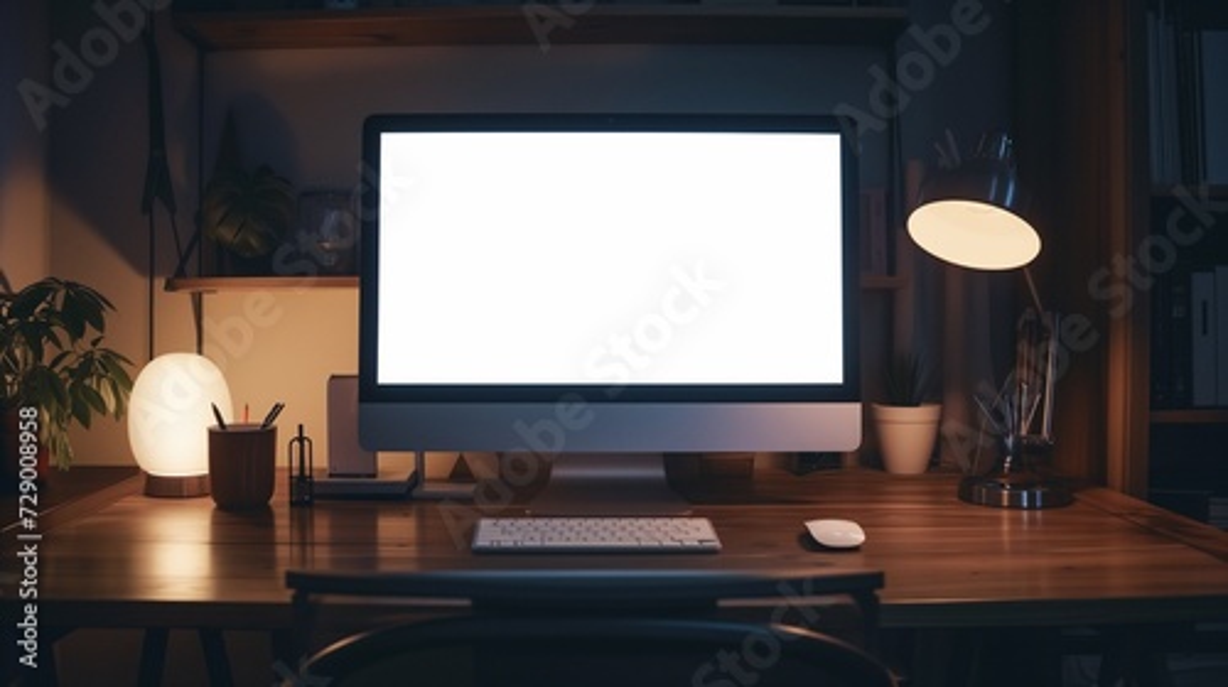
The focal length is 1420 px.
Q1. Any idea how wide the round white orb lamp @ 175,423 is?
[A] 13 cm
[B] 22 cm
A1. A

Q2. Please estimate the real-world length of the desk lamp @ 998,244, taking its longest visible dimension.
[A] 22 cm
[B] 48 cm
[C] 105 cm
A2. B

Q3. Estimate the desk lamp @ 998,244's real width, not how big it looks in the image.
[A] 20 cm
[B] 34 cm
[C] 11 cm
A3. A

Q4. The computer monitor @ 610,290 — how wide is it in reality?
[A] 60 cm
[B] 40 cm
[C] 89 cm
A4. A

Q5. Let me know whether the book @ 1202,337 exceeds 2 cm in width.
[A] Yes
[B] No
A5. A

